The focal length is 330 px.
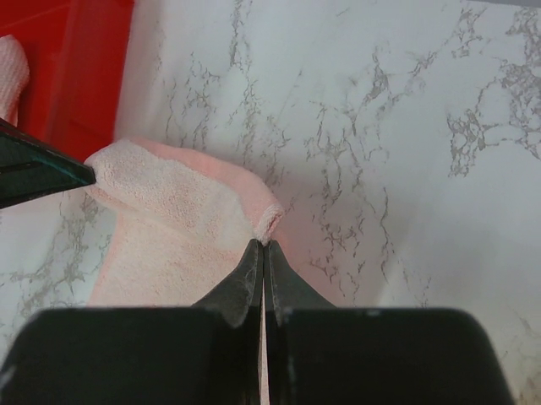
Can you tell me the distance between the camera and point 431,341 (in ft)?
0.106

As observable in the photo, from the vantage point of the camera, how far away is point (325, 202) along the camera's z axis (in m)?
0.267

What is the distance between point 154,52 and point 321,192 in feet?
0.855

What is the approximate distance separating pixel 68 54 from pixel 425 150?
1.060 feet

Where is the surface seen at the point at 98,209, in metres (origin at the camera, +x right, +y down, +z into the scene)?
(-0.184, 0.007, 0.355)

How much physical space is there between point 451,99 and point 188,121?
9.35 inches

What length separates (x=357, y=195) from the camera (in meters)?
0.259

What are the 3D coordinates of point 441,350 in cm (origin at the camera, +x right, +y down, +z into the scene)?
(1.7, 1.4, 3.2)

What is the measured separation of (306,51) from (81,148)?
0.767ft

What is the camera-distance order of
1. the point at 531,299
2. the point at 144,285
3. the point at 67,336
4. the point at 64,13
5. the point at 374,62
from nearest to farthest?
the point at 67,336, the point at 531,299, the point at 374,62, the point at 144,285, the point at 64,13

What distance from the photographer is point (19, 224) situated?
39.9 centimetres

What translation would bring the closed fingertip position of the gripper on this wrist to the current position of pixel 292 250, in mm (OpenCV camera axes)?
(21, 17, 119)

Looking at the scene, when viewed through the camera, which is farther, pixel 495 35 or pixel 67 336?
pixel 495 35

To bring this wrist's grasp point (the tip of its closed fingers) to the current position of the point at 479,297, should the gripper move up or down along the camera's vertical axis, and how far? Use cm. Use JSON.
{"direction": "down", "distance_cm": 4.1}

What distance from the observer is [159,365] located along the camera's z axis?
0.031 meters

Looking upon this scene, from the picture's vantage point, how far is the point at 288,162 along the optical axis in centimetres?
28.6

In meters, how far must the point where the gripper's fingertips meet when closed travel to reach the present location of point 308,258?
0.120

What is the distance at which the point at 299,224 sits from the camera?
27.1 cm

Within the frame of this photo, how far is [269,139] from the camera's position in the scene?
29.7cm

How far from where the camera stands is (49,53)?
439 millimetres

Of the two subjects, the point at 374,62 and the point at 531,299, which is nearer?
the point at 531,299

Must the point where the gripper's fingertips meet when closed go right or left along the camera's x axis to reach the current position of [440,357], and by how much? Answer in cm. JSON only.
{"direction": "right", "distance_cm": 1.8}

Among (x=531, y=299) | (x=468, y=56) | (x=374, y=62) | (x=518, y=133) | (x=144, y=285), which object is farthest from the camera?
(x=144, y=285)

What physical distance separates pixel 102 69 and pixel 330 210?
0.929ft

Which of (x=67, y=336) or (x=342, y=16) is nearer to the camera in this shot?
(x=67, y=336)

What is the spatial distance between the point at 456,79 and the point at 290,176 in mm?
147

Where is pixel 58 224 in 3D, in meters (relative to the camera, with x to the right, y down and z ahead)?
(-0.240, 0.025, 0.374)
